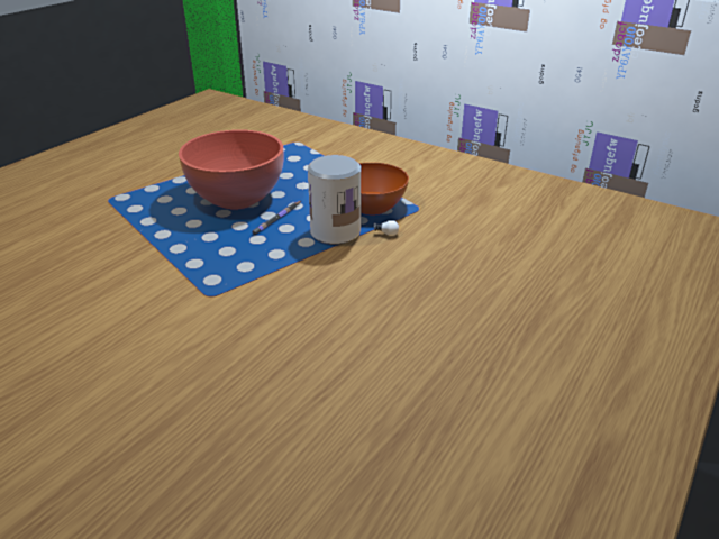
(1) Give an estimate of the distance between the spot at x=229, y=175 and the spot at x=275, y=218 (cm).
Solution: Approx. 9.6 centimeters
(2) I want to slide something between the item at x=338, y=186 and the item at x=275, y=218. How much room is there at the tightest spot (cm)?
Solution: Approx. 5.8 centimeters
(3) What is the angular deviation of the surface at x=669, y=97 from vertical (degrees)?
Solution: Approx. 0°
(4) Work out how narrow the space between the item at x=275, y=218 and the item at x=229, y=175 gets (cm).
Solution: Approx. 3.7 centimeters
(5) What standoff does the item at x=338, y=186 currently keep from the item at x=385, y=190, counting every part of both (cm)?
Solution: Approx. 0.8 centimeters
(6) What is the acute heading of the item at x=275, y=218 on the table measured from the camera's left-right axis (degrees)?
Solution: Approx. 58°
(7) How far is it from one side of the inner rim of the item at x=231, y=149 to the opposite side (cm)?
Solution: Approx. 15.1 centimeters
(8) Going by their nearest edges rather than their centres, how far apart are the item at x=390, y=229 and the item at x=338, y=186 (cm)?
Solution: Approx. 2.0 centimeters
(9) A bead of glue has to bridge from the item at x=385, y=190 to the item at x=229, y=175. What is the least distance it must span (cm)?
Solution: Approx. 8.6 centimeters
